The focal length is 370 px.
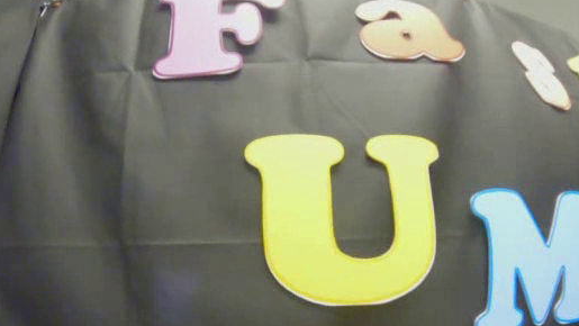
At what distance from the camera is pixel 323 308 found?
542 millimetres

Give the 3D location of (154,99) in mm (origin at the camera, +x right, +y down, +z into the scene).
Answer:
(-266, -159, 696)

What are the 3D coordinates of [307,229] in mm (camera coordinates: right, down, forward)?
(31, 124, 585)

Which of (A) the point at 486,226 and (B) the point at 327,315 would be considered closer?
(B) the point at 327,315

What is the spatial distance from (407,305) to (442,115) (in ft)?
1.437

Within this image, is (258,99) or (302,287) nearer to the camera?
(302,287)

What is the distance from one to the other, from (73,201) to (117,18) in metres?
0.583

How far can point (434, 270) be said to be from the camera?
1.923ft

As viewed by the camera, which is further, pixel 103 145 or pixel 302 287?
pixel 103 145

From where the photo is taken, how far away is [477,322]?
1.817 ft

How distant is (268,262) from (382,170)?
0.283 metres

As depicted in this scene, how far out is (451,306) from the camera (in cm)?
56.3

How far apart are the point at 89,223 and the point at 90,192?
0.222ft

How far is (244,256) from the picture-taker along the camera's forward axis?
1.854 ft

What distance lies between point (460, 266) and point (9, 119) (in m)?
1.017

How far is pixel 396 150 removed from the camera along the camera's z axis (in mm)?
654

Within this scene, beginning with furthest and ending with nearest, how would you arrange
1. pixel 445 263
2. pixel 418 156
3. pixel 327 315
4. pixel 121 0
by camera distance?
pixel 121 0 > pixel 418 156 > pixel 445 263 > pixel 327 315

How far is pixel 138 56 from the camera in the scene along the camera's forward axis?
751mm

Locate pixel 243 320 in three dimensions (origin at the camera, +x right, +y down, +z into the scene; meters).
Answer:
(-0.068, 0.288, 0.523)

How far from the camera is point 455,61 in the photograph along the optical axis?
0.785 m

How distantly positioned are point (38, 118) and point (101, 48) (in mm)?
252

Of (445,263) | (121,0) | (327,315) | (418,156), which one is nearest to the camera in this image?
(327,315)

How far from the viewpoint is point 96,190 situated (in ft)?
1.955
